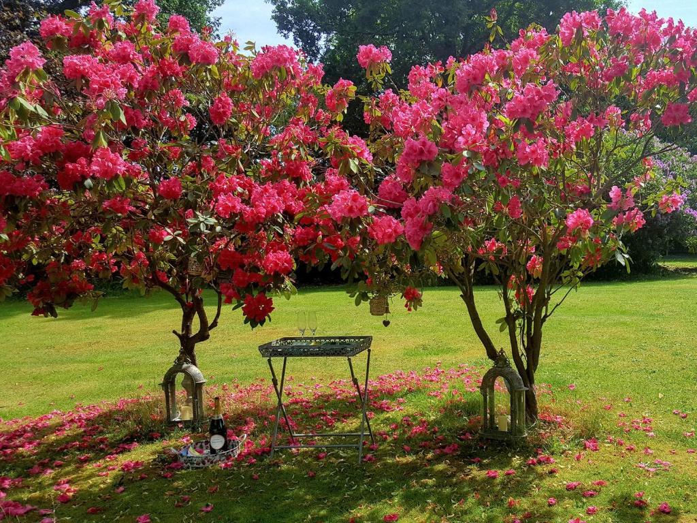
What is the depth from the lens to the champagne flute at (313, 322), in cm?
502.3
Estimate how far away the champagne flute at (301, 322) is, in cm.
502.7
